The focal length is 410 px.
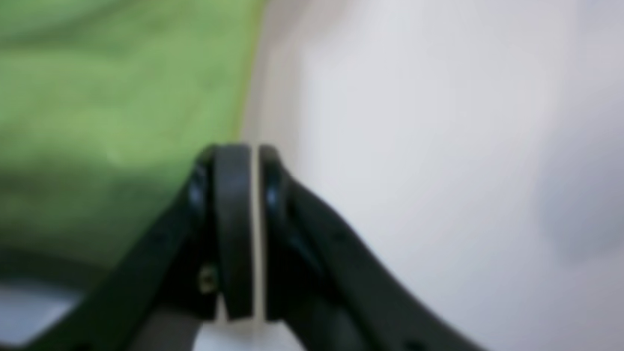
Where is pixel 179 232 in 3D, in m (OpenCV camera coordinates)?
(-0.028, 0.012, 0.082)

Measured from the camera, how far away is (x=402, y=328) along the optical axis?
0.201 ft

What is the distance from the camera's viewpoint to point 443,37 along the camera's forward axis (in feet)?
0.662

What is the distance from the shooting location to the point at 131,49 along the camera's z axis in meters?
0.156

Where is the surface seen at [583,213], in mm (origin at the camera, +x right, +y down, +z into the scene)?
(130, 19, 218)

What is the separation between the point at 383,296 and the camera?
68 mm

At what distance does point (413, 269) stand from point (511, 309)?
0.176 ft

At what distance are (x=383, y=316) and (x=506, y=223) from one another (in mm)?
162

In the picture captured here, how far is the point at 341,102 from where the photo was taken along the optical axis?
18.5 centimetres

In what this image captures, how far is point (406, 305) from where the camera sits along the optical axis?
0.067m

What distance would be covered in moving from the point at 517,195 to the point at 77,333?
0.201 meters

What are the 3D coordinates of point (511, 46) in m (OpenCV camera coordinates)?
(0.091, -0.060, 0.212)

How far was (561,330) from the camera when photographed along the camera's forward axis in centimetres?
21.2

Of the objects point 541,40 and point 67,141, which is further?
point 541,40

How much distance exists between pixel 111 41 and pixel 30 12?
0.032m

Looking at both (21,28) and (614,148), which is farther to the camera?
(614,148)

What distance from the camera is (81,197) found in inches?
5.45

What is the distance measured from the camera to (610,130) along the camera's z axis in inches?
8.90

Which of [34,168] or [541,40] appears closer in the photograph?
[34,168]

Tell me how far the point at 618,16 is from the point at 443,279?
15.9cm

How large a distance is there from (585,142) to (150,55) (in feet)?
0.677
